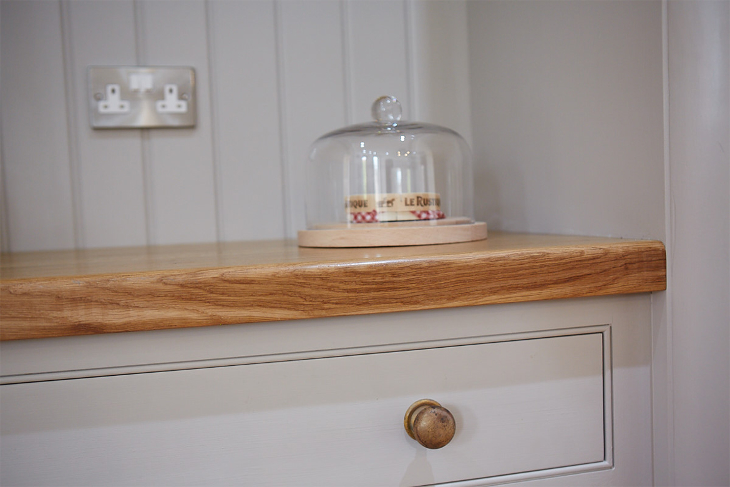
Query: How wide is the glass cloche, so I know how far to open the claw in mm? Format: JSON
Result: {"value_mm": 191}
Query: To pick up the round metal knob at (430, 423), how wide is it across in mm? Format: JSON
Result: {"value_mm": 37}
Query: Work out how far the glass cloche is from the camera's viewpoint. (in mm) Format: JSON
Result: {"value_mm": 956}
Query: The double electrical socket: how long in mm? Format: JSON
Result: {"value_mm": 146}
Query: How far off is the round metal knob at (430, 423) from whoever took this picture in mm? Format: JSON
Result: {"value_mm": 628}
Query: Pick the nearer of the double electrical socket and the wooden tray under dome. Format: JSON
Result: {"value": "wooden tray under dome"}
Query: The wooden tray under dome: how long in mm? Format: JSON
Result: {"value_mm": 205}
